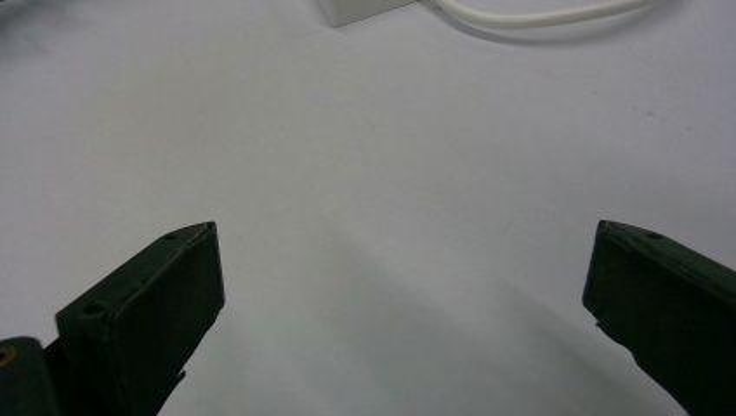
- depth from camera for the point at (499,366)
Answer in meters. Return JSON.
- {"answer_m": 0.114}
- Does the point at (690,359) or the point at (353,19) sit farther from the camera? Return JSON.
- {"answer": "point at (353,19)"}
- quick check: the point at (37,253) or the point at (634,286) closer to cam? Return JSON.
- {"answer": "point at (634,286)"}
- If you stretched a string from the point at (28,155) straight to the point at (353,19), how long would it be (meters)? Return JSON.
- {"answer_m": 0.210}
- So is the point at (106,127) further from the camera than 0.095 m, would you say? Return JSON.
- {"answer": true}
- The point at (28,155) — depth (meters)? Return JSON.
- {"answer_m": 0.219}
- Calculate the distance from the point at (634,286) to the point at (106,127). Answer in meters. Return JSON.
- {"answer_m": 0.262}
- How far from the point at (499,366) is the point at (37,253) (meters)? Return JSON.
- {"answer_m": 0.202}
